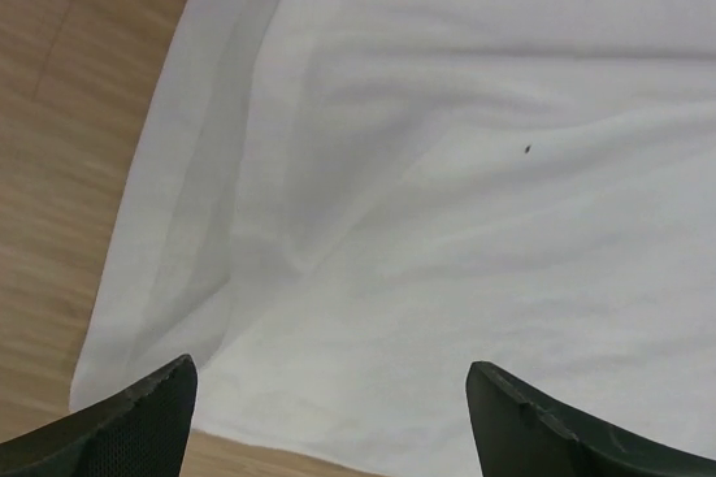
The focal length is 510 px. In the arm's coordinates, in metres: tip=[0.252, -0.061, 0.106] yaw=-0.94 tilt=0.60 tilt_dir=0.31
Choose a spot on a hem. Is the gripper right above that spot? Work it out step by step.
Hem: at (321, 443)
Going straight down, the gripper lands at: (293, 285)
Offset right in the picture ~ 0.013 m
Offset up in the picture ~ -0.090 m
Picture right, in the arm's axes = (cos(yaw), sin(yaw)) = (cos(-0.94), sin(-0.94)) = (0.590, -0.808)
Picture up, in the arm's axes = (-sin(yaw), cos(yaw)) = (0.808, 0.590)
Move = offset right * picture right + offset up * picture up = 0.013 * (0.590, -0.808) + (-0.090) * (0.808, 0.590) = (-0.065, -0.064) m
Target = tip + move = (0.252, -0.061) + (-0.065, -0.064) = (0.187, -0.125) m
Distance to move = sqrt((-0.065)**2 + (-0.064)**2) = 0.091 m
Lined up (within 0.02 m)? 0.091 >= 0.02, so no
